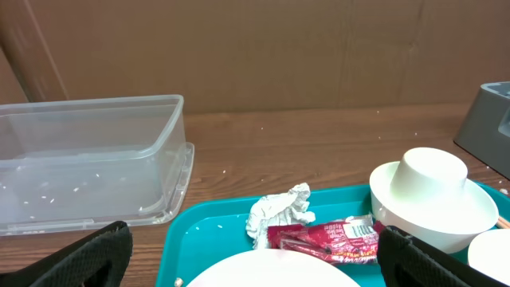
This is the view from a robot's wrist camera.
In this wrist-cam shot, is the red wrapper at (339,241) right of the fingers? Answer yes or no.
Yes.

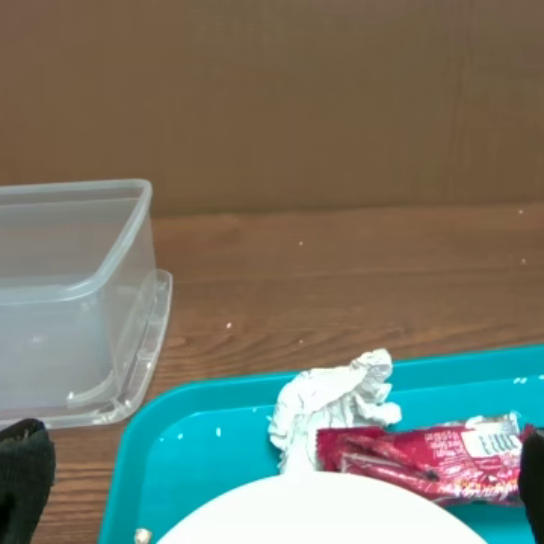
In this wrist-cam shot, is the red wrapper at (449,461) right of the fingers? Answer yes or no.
Yes.

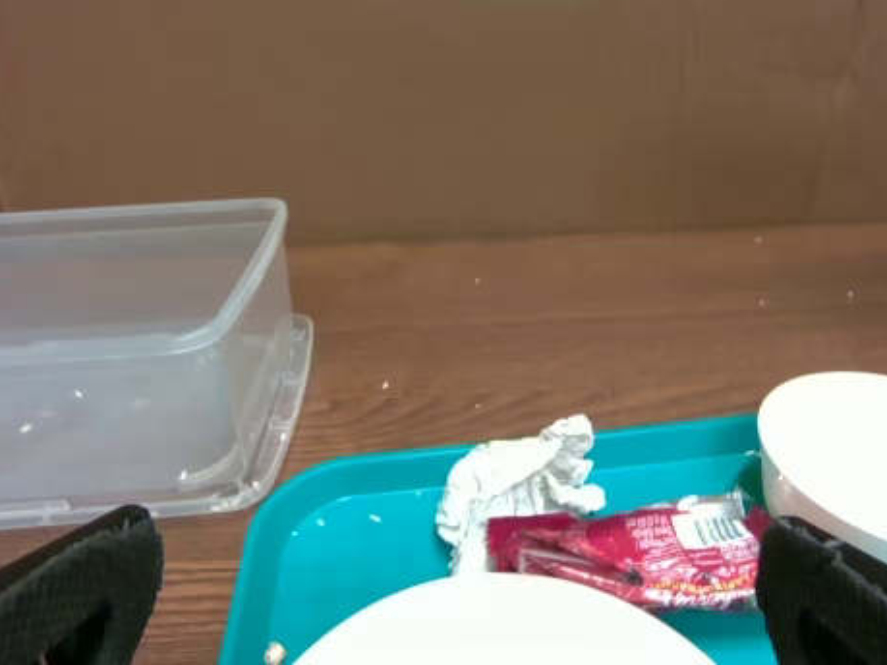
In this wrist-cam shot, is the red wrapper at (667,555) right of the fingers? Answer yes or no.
Yes.

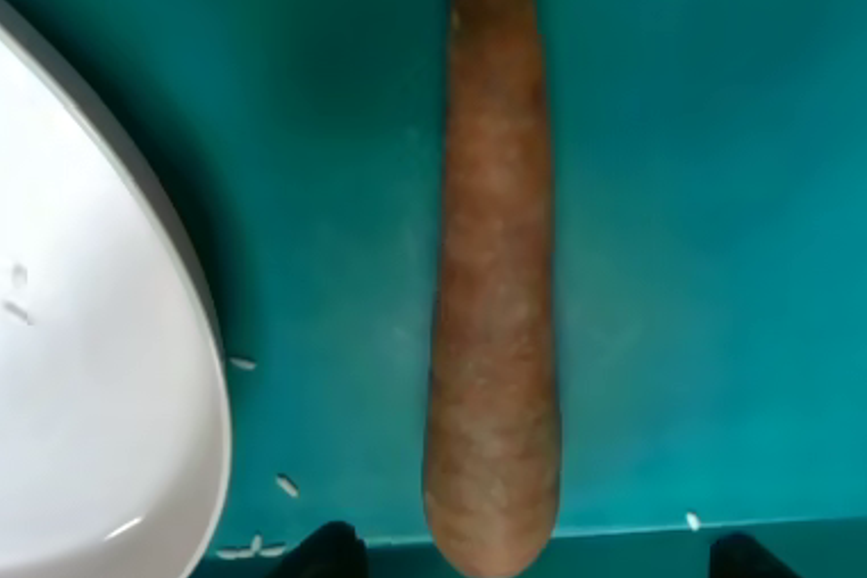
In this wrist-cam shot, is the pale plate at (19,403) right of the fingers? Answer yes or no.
No.

